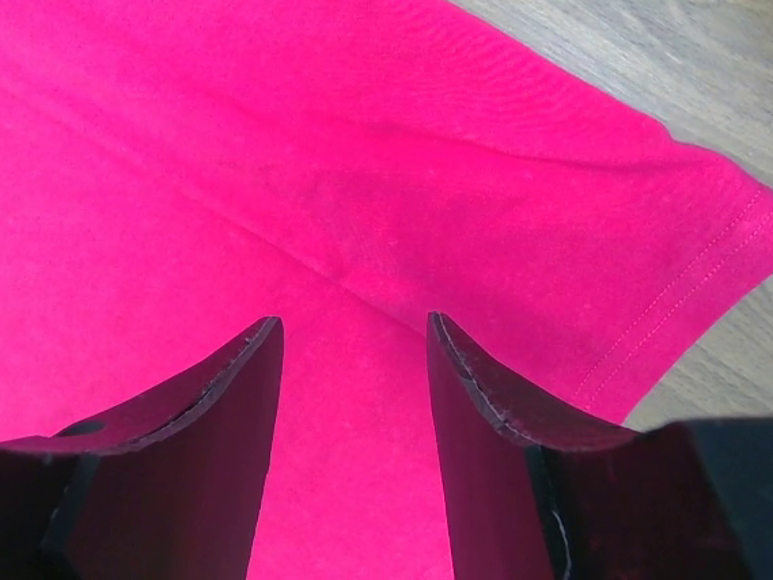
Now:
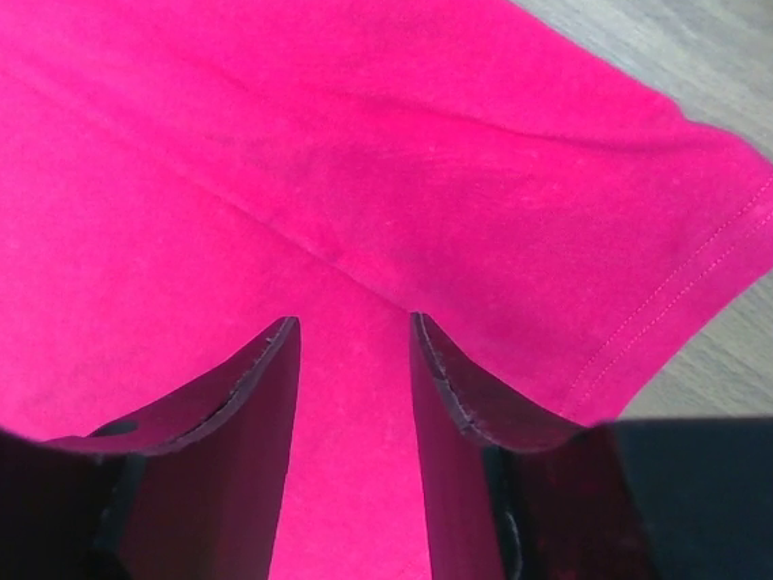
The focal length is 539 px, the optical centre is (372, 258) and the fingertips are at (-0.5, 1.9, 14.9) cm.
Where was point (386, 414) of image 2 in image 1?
[393, 428]
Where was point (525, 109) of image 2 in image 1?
[519, 133]
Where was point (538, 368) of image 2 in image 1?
[539, 381]
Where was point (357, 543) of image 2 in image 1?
[366, 558]
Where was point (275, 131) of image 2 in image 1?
[282, 157]
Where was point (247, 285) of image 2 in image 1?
[257, 304]
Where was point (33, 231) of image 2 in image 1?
[53, 255]
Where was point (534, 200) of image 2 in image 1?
[531, 219]
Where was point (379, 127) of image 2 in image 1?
[382, 151]
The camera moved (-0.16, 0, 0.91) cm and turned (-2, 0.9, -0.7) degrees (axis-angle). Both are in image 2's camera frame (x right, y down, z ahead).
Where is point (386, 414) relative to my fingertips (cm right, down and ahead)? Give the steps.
In image 1: (393, 428)
Lens distortion: small
With the camera's turn undone = (393, 428) rotated by (2, -0.9, 0.7) degrees = (382, 408)
Parallax in y = 408 - 414 = -6 px, too small to triangulate
Depth ≈ 23.3 cm
Right of the camera = (x - centre x) × depth / focal length = (386 - 372) × 23.3 / 539 = 0.6 cm
Down from the camera = (y - centre y) × depth / focal length = (414 - 258) × 23.3 / 539 = 6.7 cm
From the fingertips = (right, down, depth) - fingertips = (0.6, 6.7, 23.3) - (-0.5, 1.9, 14.9) = (1.1, 4.8, 8.4) cm
Between the fingers? no
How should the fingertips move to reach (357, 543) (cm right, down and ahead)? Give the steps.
In image 1: (366, 558)
Lens distortion: small
With the camera's turn undone = (366, 558) rotated by (2, -0.9, 0.7) degrees = (354, 534)
Parallax in y = 534 - 543 = -9 px, too small to triangulate
Depth ≈ 25.4 cm
Right of the camera ≈ -0.7 cm
Down from the camera ≈ 13.6 cm
From the fingertips = (right, down, depth) - fingertips = (-0.7, 13.6, 25.4) - (-0.5, 1.9, 14.9) = (-0.2, 11.7, 10.5) cm
Between the fingers? no
